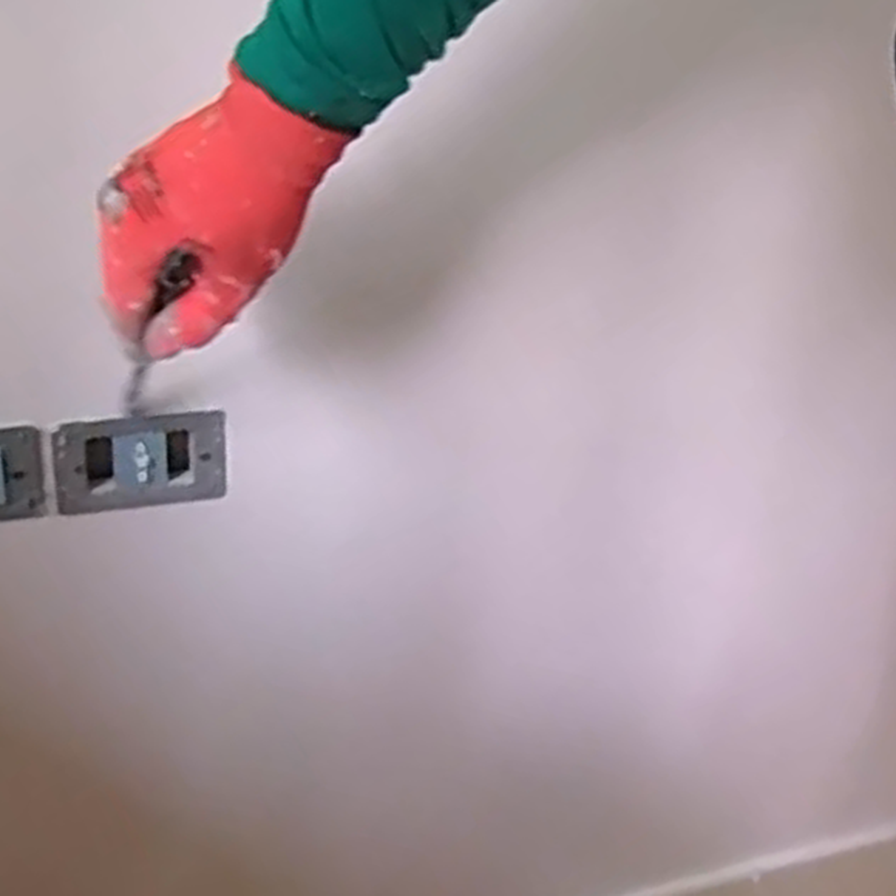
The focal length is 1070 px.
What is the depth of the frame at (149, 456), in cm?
74.0
